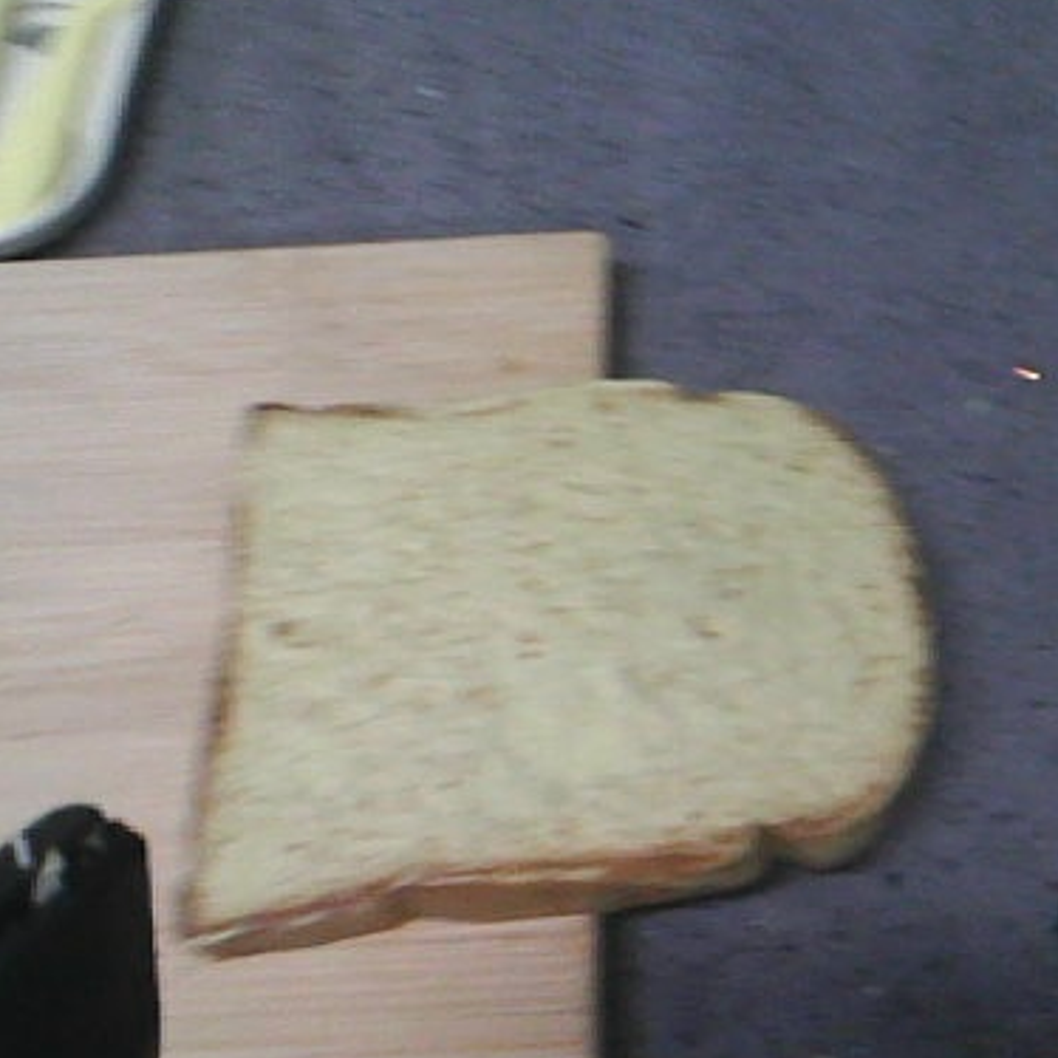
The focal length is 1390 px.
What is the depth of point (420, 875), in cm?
25.6
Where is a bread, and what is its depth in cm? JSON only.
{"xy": [578, 646], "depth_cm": 28.0}
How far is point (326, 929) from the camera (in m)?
0.262
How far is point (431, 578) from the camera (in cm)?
29.1
